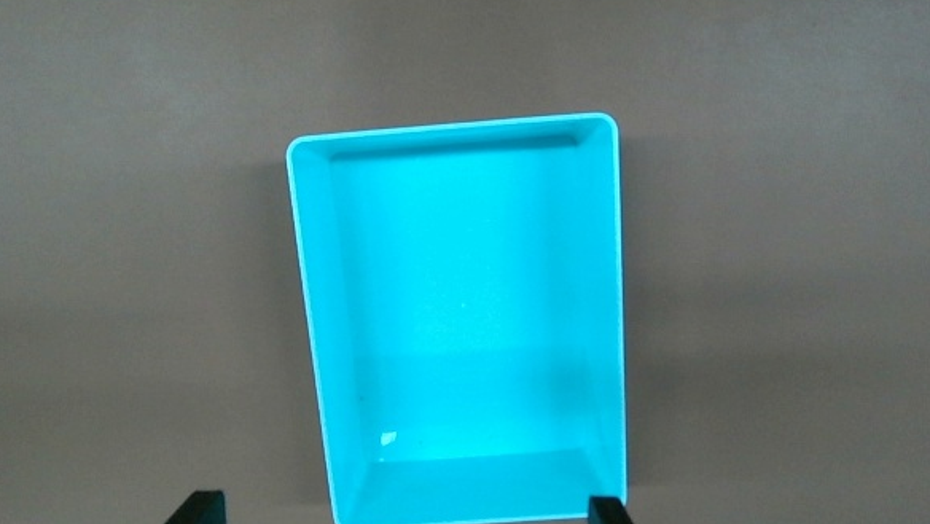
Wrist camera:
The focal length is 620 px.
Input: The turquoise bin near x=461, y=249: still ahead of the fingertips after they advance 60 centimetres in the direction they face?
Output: no
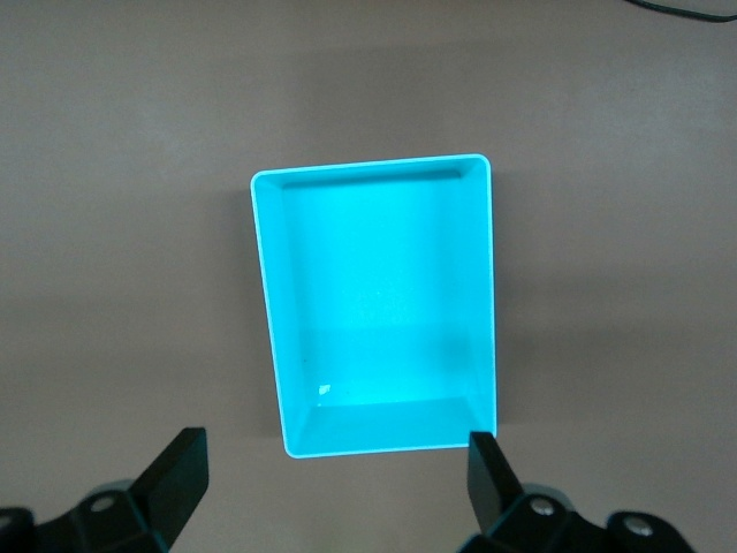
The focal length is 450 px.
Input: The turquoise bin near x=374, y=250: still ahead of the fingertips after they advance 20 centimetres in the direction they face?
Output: yes
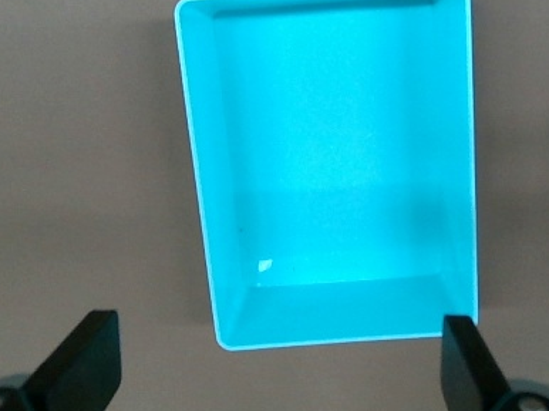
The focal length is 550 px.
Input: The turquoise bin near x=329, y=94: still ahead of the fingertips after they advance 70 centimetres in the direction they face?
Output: no
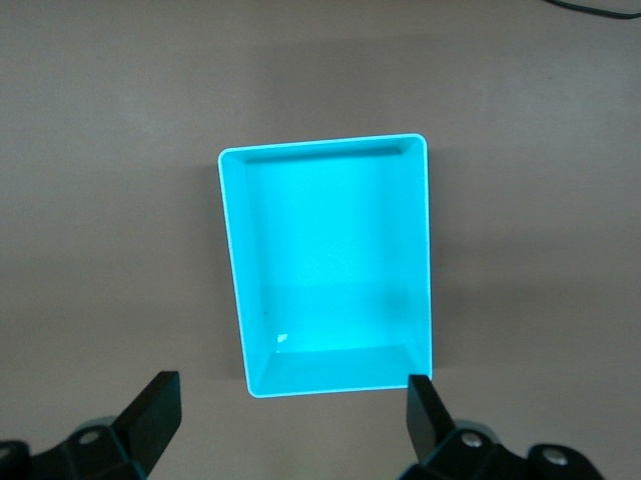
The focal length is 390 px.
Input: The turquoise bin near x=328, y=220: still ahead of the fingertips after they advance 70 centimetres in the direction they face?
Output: no
